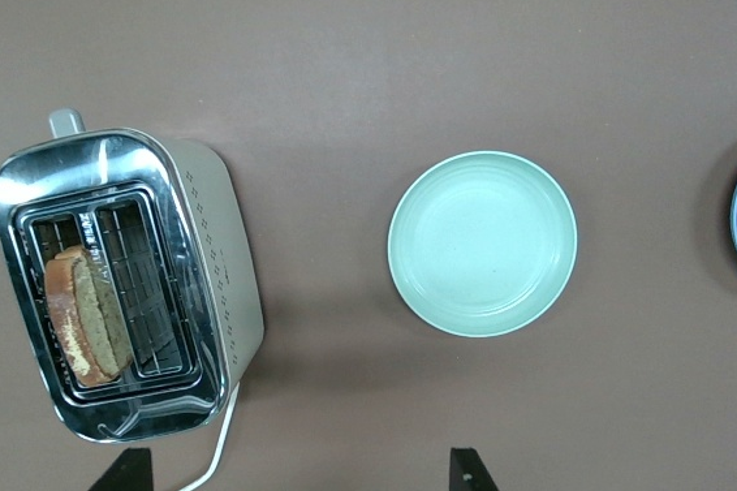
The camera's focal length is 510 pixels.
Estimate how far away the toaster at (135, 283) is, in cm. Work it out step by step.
Physical size ≈ 24.2 cm
Opposite edges: (94, 132), (175, 431)
Size in pixels = √((175 - 94)² + (431 - 132)²) = 310 px
Depth = focal length · physical size / size in pixels = 510 · 24.2 / 310 = 39.8 cm
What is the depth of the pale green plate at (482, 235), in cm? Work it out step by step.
Physical size ≈ 19.8 cm
Opposite edges: (388, 244), (576, 244)
Size in pixels = 576 - 388 = 188 px
Depth = focal length · physical size / size in pixels = 510 · 19.8 / 188 = 53.7 cm
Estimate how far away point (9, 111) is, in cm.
54.5
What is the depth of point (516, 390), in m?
0.582
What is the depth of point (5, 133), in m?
0.550
